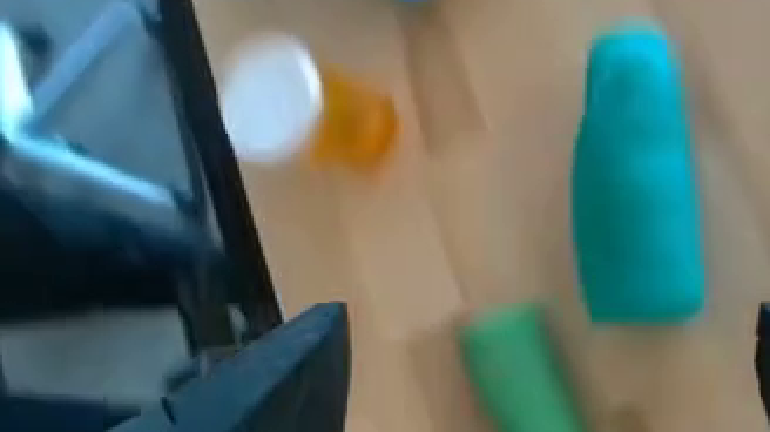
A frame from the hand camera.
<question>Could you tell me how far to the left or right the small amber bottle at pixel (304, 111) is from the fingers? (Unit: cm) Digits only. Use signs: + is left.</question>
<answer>8.3</answer>
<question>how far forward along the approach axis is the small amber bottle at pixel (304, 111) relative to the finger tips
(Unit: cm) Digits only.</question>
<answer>19.2</answer>
